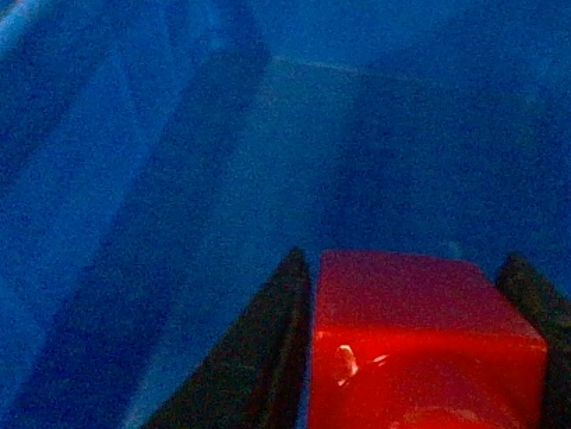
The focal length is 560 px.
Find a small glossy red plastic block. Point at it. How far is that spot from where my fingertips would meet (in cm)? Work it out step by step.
Where the fingertips would meet: pixel (395, 270), depth ~ 10.1 cm
Small glossy red plastic block: pixel (427, 365), depth ~ 6.8 cm
Ahead = object depth - fingertip depth = 6.8 - 10.1 = -3.3 cm
Right of the fingertips ~ 0.1 cm
Down from the fingertips ~ 0.4 cm
Distance = sqrt(ahead**2 + right**2 + down**2) = sqrt((-3.3)**2 + 0.1**2 + 0.4**2) = 3.3 cm
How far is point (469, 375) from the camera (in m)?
0.071
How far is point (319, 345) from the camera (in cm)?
7.2
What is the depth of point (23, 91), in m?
0.254
